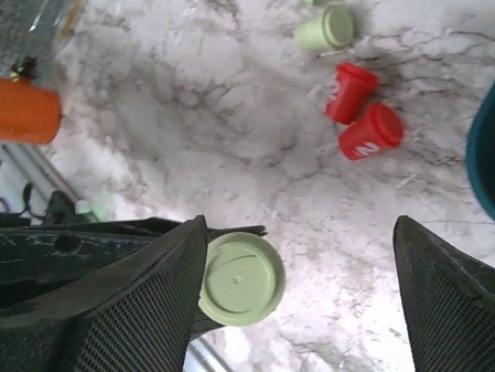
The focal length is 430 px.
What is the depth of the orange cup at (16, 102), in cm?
60.2
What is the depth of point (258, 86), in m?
0.414
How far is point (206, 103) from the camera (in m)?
0.452
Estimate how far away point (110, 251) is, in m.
0.177
